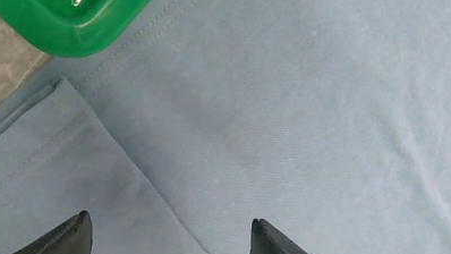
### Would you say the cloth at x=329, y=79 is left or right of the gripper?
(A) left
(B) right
B

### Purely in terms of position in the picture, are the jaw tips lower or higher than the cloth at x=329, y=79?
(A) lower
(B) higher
A

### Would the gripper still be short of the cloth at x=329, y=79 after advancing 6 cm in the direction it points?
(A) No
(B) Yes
B

